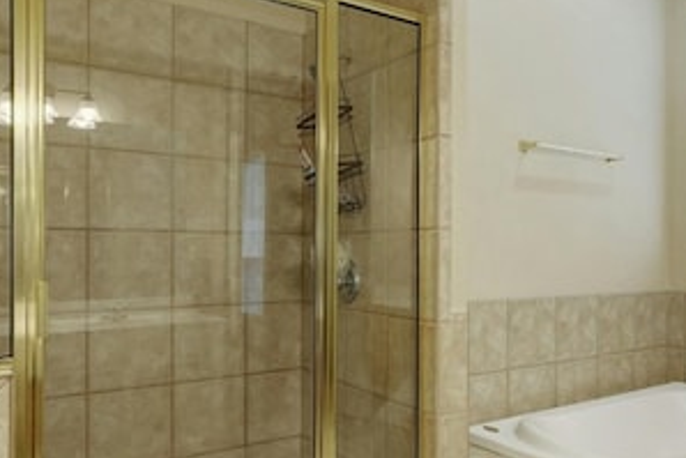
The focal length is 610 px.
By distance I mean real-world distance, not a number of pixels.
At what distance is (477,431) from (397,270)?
66 centimetres

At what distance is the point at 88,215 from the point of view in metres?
2.13

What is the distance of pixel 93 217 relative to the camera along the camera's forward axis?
216 centimetres

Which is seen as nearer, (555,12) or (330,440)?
(330,440)

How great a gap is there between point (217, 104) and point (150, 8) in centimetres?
43

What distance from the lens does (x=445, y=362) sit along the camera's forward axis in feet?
6.65

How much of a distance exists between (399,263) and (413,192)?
255mm

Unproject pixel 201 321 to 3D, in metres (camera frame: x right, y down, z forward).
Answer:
(-0.55, 0.37, 2.52)

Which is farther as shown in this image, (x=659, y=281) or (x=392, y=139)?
(x=659, y=281)

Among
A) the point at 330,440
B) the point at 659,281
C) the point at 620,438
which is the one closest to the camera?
the point at 330,440

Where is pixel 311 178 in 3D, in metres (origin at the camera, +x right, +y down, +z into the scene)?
(-0.09, -0.17, 2.13)

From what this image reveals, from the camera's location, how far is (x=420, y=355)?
2087 millimetres

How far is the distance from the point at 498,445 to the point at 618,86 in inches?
70.7

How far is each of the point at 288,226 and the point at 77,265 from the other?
26.9 inches

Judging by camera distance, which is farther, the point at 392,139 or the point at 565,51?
the point at 565,51

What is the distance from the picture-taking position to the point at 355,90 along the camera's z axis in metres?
2.10

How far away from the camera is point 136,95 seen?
92.7 inches

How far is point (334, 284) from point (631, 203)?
64.8 inches

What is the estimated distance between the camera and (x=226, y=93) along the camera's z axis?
2.47 meters

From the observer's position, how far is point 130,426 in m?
2.38

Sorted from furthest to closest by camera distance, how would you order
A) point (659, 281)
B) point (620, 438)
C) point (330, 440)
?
point (659, 281) → point (620, 438) → point (330, 440)

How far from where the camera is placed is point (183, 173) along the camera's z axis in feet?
7.97

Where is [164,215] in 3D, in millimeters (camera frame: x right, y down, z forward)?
(-655, -46, 2432)
